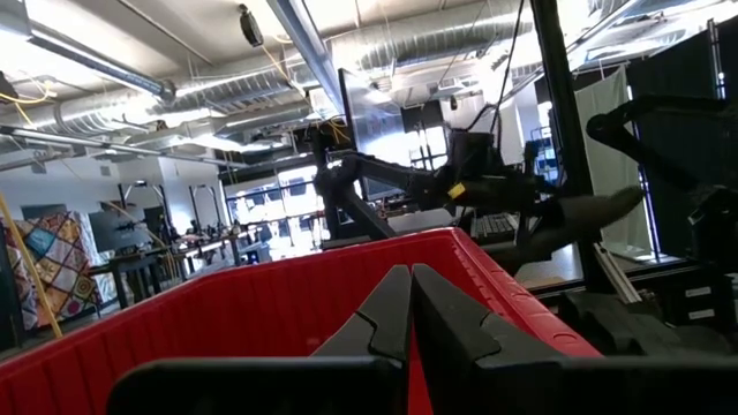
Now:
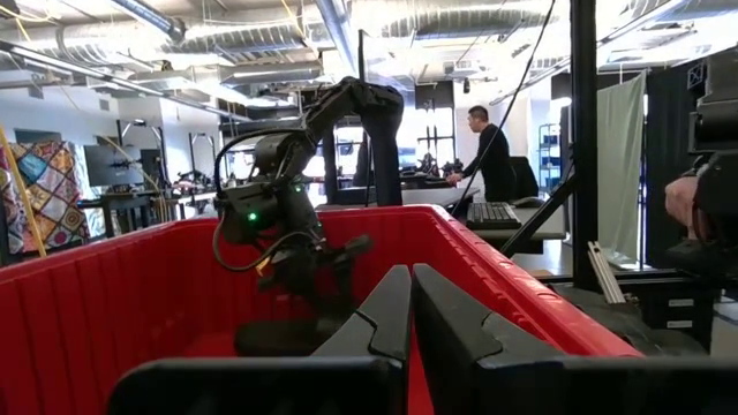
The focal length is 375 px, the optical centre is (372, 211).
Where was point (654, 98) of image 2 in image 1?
[637, 88]
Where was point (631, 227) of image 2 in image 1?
[639, 219]
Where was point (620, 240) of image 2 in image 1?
[631, 233]
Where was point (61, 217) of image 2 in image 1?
[72, 286]
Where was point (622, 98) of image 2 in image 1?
[606, 93]
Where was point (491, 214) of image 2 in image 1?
[495, 227]
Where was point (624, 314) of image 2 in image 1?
[641, 313]
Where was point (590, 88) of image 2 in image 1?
[568, 94]
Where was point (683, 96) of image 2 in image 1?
[665, 83]
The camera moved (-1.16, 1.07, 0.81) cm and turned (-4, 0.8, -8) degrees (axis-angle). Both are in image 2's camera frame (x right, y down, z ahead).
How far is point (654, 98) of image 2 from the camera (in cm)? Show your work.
Match in image 1: (637, 88)
Lens distortion: small
With the camera's turn undone = (637, 88) rotated by (4, -0.8, 8) degrees = (651, 98)
Parallax in x = 651 - 654 = -3 px, too small to triangulate
Depth by eye ≈ 308.5 cm
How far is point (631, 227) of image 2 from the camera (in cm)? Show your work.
Match in image 1: (639, 219)
Lens distortion: small
With the camera's turn undone = (639, 219) rotated by (4, -0.8, 8) degrees = (629, 229)
Parallax in x = 629 - 631 = -2 px, too small to triangulate
Depth by eye ≈ 351.7 cm
